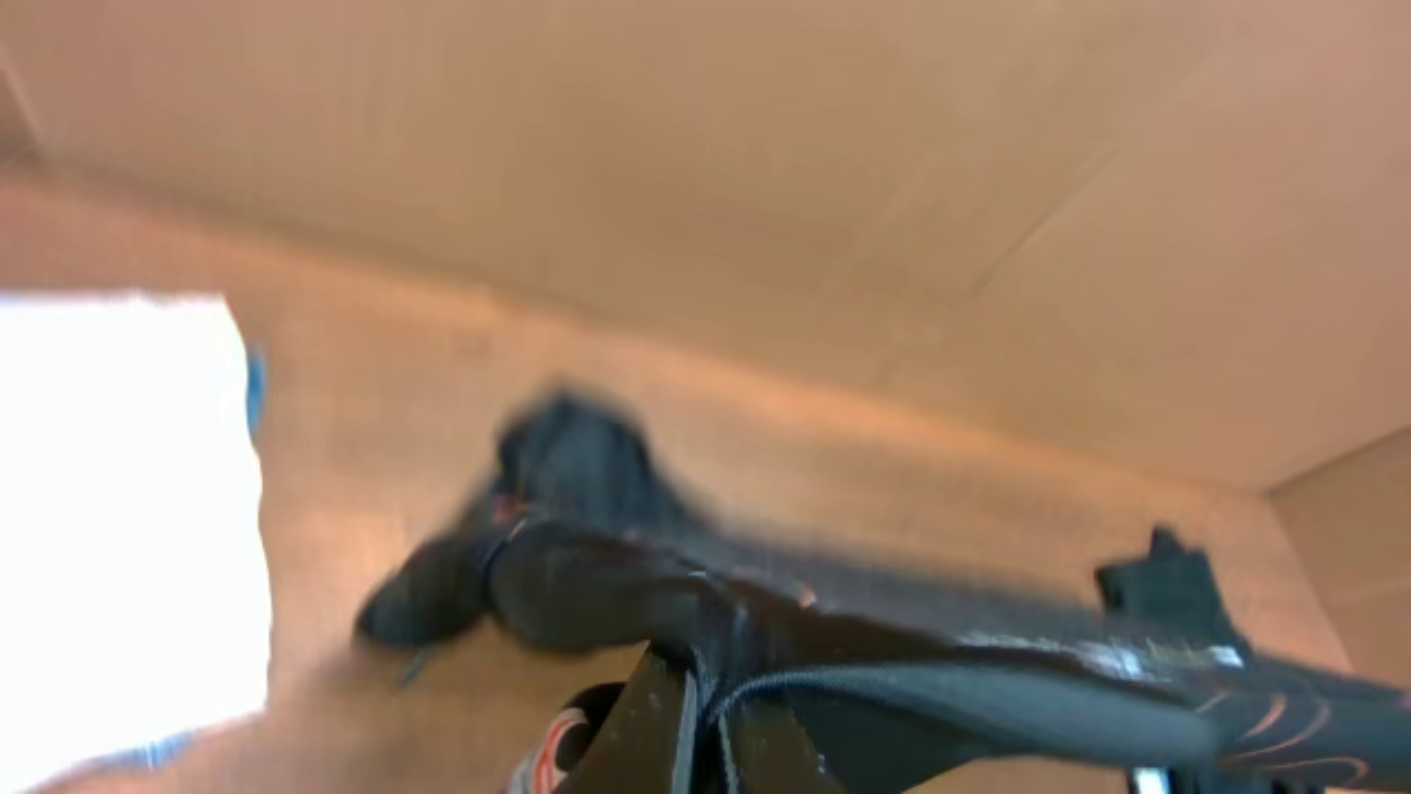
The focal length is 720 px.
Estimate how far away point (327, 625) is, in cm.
49.3
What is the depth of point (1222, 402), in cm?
84.5
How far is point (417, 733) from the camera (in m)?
0.480
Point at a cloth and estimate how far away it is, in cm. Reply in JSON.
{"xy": [135, 581], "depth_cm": 39.1}
